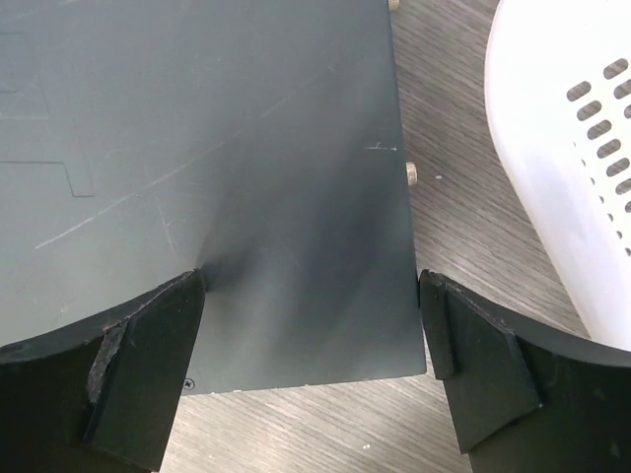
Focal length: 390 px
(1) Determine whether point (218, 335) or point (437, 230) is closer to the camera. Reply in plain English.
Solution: Measured from the camera, the closer of point (218, 335) and point (437, 230) is point (218, 335).
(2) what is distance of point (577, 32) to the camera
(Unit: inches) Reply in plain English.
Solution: Seen from the camera, point (577, 32) lies at a depth of 6.3 inches.
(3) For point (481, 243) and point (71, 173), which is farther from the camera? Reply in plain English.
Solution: Ranking point (481, 243) and point (71, 173) by depth, the farther comes out as point (481, 243).
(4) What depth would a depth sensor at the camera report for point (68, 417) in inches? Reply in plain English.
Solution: The estimated depth of point (68, 417) from the camera is 2.8 inches.
